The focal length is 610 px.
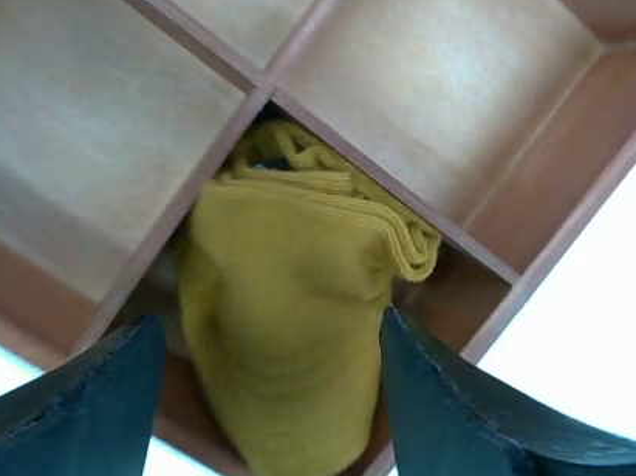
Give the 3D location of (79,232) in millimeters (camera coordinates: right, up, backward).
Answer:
(-73, 2, -185)

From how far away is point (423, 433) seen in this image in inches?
4.13

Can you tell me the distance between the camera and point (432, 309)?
0.191 meters

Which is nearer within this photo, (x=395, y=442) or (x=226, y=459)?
(x=395, y=442)

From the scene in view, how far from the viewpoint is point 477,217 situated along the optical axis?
0.668 ft

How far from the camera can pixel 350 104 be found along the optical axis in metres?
0.191

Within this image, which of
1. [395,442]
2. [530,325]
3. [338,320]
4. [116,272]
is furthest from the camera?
[530,325]

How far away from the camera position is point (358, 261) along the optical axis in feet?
0.482

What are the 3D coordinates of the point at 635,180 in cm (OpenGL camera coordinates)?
(11.0, 2.0, -21.5)

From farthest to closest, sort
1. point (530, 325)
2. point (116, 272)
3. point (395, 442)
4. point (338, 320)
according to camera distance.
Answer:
1. point (530, 325)
2. point (116, 272)
3. point (338, 320)
4. point (395, 442)

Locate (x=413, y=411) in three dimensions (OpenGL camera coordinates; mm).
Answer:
(17, -32, -112)

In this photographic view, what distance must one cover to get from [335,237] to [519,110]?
0.308ft

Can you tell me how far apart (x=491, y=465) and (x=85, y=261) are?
0.495ft

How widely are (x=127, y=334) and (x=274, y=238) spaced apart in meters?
0.040

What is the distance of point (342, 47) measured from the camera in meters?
0.187

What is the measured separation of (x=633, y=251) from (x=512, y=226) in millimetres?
67

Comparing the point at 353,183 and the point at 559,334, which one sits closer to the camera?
the point at 353,183

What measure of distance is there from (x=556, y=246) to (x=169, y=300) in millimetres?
115

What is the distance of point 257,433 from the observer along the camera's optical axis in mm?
155

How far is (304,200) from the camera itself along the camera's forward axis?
0.460ft

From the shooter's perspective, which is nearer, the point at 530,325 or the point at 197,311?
the point at 197,311

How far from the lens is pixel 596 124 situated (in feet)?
0.584

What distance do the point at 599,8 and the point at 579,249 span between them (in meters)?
0.080
